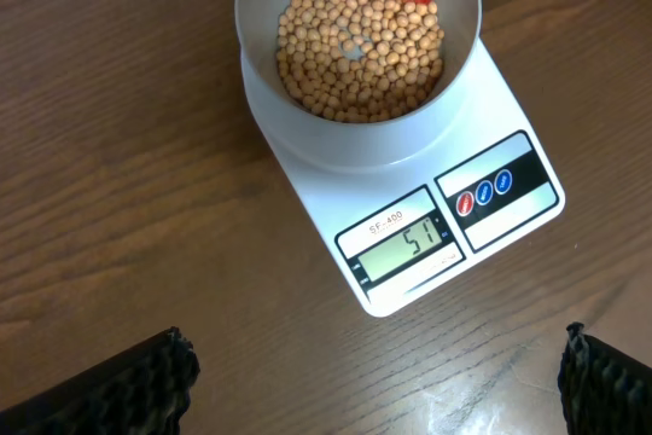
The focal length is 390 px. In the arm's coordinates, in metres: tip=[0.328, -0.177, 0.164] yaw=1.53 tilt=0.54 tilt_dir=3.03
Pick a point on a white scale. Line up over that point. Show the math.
White scale: at (511, 208)
Where the gripper would land: (366, 292)
Offset right in the picture ≈ 0.093 m
Offset up in the picture ≈ 0.056 m
Picture right, in the arm's axes = (cos(yaw), sin(yaw)) = (cos(1.53), sin(1.53)) = (0.041, 0.999)
Picture up, in the arm's axes = (-sin(yaw), cos(yaw)) = (-0.999, 0.041)
Move = offset right * picture right + offset up * picture up = 0.093 * (0.041, 0.999) + 0.056 * (-0.999, 0.041) = (-0.052, 0.095) m
New position = tip + move = (0.328, -0.177) + (-0.052, 0.095) = (0.276, -0.082) m
Distance to move = sqrt((-0.052)^2 + 0.095^2) = 0.108 m
Lined up before moving (within 0.02 m)? 0.108 >= 0.02, so no
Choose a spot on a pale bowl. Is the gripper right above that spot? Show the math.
Pale bowl: at (351, 138)
Where the gripper would land: (366, 292)
Offset right in the picture ≈ -0.010 m
Offset up in the picture ≈ 0.087 m
Picture right, in the arm's axes = (cos(yaw), sin(yaw)) = (cos(1.53), sin(1.53)) = (0.041, 0.999)
Picture up, in the arm's axes = (-sin(yaw), cos(yaw)) = (-0.999, 0.041)
Move = offset right * picture right + offset up * picture up = -0.010 * (0.041, 0.999) + 0.087 * (-0.999, 0.041) = (-0.087, -0.006) m
New position = tip + move = (0.328, -0.177) + (-0.087, -0.006) = (0.241, -0.183) m
Distance to move = sqrt((-0.087)^2 + (-0.006)^2) = 0.087 m
Lined up (within 0.02 m)? 0.087 >= 0.02, so no
